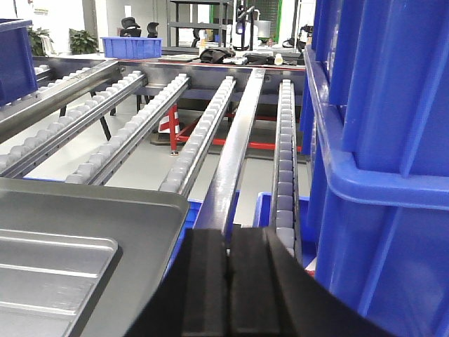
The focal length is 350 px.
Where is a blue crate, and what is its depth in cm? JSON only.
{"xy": [17, 77], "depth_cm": 82.2}
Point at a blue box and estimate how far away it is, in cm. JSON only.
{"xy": [379, 222], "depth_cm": 24.9}
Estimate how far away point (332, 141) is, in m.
0.268
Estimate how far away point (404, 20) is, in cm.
19.8
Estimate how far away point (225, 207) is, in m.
0.427
